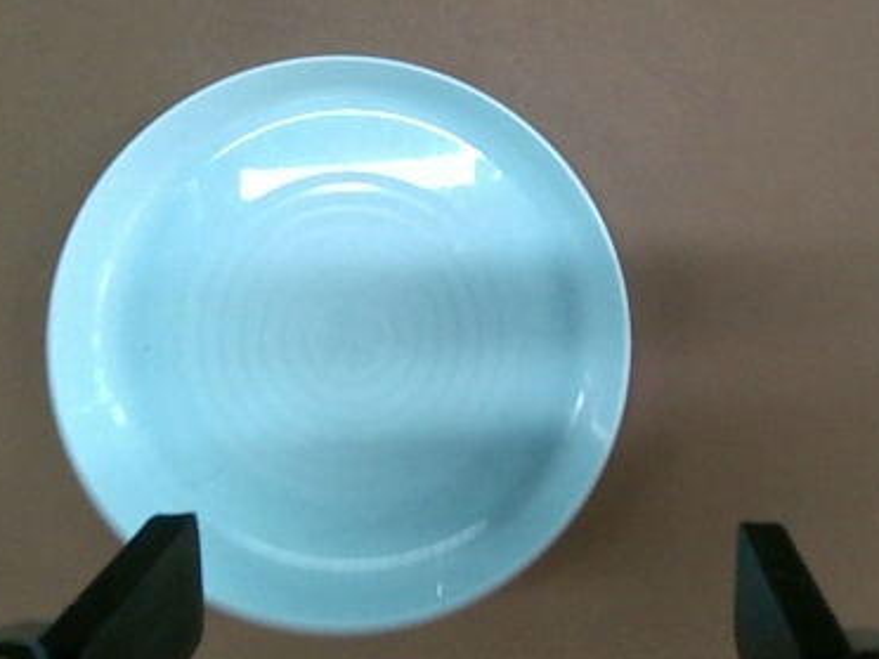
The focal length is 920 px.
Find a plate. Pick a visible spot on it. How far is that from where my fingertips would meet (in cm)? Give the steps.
Where the fingertips would meet: at (477, 544), depth ≈ 16.4 cm
Plate: at (339, 324), depth ≈ 30.4 cm
Forward = object depth − fingertip depth = 30.4 − 16.4 = 14.0 cm
Right of the fingertips ≈ -5.5 cm
Down from the fingertips ≈ -2.2 cm
Total distance = √(forward² + right² + down²) = √(14.0² + (-5.5)² + (-2.2)²) = 15.2 cm
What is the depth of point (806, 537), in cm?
31.3
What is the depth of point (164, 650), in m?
0.135
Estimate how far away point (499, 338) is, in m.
0.306
